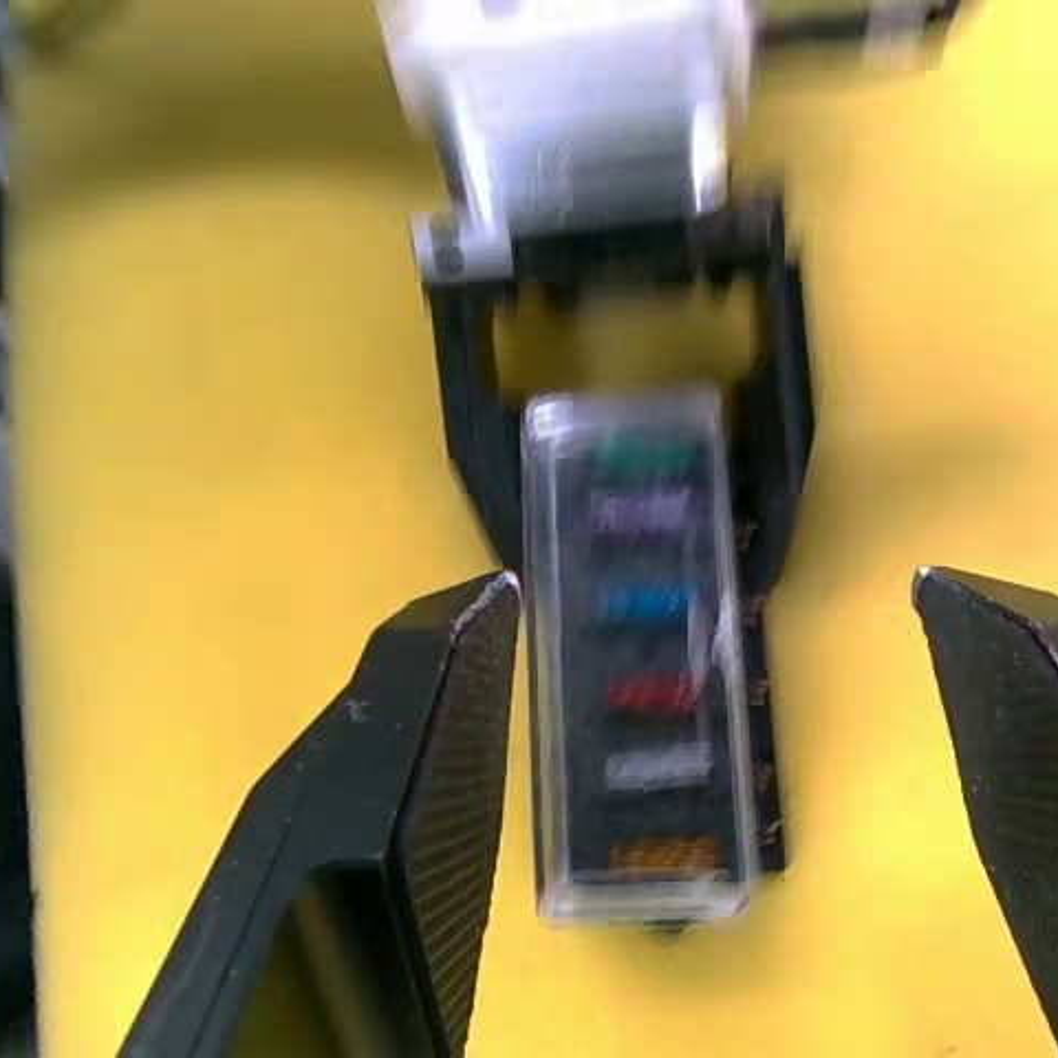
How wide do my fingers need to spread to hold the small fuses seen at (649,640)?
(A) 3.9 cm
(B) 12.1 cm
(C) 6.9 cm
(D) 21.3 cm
A

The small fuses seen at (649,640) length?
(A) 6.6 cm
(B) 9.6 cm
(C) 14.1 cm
B

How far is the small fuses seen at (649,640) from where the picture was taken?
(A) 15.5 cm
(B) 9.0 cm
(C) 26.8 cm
A

